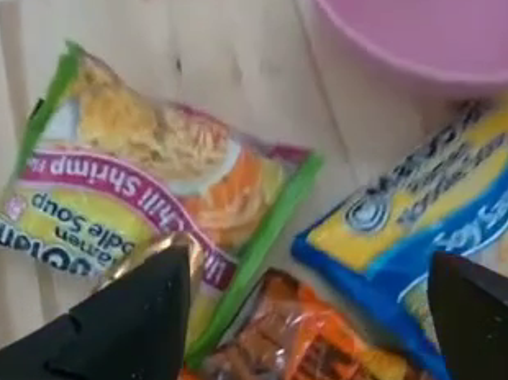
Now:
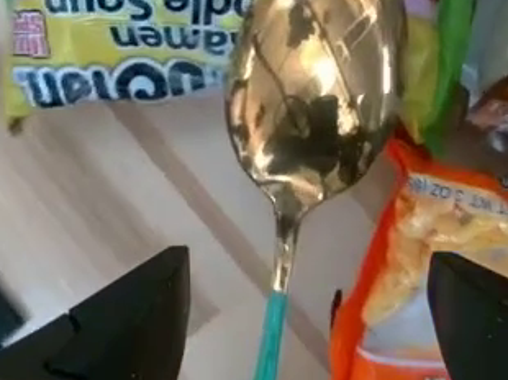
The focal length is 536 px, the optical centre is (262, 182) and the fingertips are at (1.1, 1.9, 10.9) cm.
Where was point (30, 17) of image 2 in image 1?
[20, 199]
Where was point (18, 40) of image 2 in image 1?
[7, 206]
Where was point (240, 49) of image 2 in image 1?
[113, 268]
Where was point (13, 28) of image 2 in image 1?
[8, 197]
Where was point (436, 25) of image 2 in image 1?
[216, 302]
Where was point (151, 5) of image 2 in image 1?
[82, 227]
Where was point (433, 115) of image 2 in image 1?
[194, 347]
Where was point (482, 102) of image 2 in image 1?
[218, 352]
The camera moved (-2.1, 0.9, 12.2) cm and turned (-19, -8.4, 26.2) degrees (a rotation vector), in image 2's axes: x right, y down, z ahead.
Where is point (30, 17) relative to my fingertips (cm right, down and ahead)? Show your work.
In image 1: (20, 199)
Lens distortion: small
Without the rotation = (20, 199) rotated by (19, 8.4, -26.2) degrees = (96, 113)
Parallax in y = 113 - 17 = 96 px
Pixels from centre = 113 - 182 = -69 px
Depth = (focal length * move down - pixels from centre * move ahead) / parallax = (536 * 0.9 - (-69) * 12.2) / 96 = (482.4 - (-841.8)) / 96 = 1324.2 / 96 = 13.8 cm
Right of the camera = (x - centre x) * depth / focal length = (30 - 262) * 13.8 / 536 = -6.0 cm
Down from the camera = (y - centre y) * depth / focal length = (17 - 182) * 13.8 / 536 = -4.2 cm
Offset = (right, down, depth) - fingertips = (-6.0, -4.2, 13.8) - (1.1, 1.9, 10.9) = (-7.1, -6.1, 2.9) cm
If I closed now, would that point be between the fingertips? no
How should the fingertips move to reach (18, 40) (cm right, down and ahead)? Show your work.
In image 1: (7, 206)
Lens distortion: small
Without the rotation = (7, 206) rotated by (19, 8.4, -26.2) degrees = (90, 124)
Parallax in y = 124 - 40 = 84 px
Pixels from centre = 124 - 182 = -58 px
Depth = (focal length * move down - pixels from centre * move ahead) / parallax = (536 * 0.9 - (-58) * 12.2) / 84 = (482.4 - (-707.6)) / 84 = 1190 / 84 = 14.2 cm
Right of the camera = (x - centre x) * depth / focal length = (18 - 262) * 14.2 / 536 = -6.5 cm
Down from the camera = (y - centre y) * depth / focal length = (40 - 182) * 14.2 / 536 = -3.8 cm
Offset = (right, down, depth) - fingertips = (-6.5, -3.8, 14.2) - (1.1, 1.9, 10.9) = (-7.6, -5.7, 3.3) cm
If I closed now, would that point be between the fingertips? no
